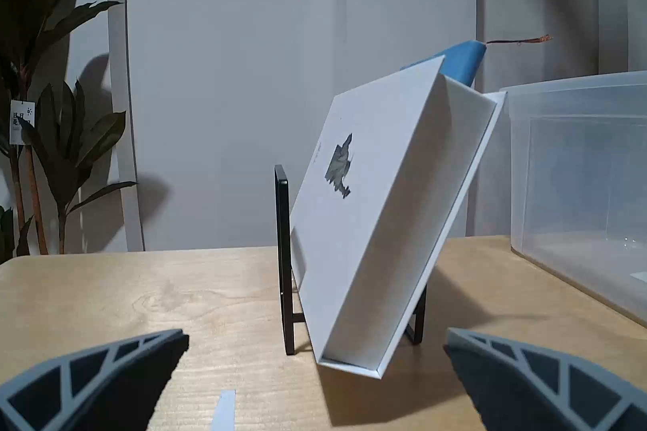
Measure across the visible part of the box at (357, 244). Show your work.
True span: about 16.6 cm
Opposite edges: (313, 350), (437, 58)
Span in the image = sqrt((437 - 313)^2 + (350 - 58)^2) = 317 px
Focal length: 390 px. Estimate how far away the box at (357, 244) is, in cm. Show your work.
Depth = focal length * true span / span in the image = 390 * 16.6 / 317 = 20.4 cm
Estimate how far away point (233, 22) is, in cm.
140.2
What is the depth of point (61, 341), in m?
0.309
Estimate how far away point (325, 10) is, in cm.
144.2
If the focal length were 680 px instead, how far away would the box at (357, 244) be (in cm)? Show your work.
Depth = focal length * true span / span in the image = 680 * 16.6 / 317 = 35.6 cm
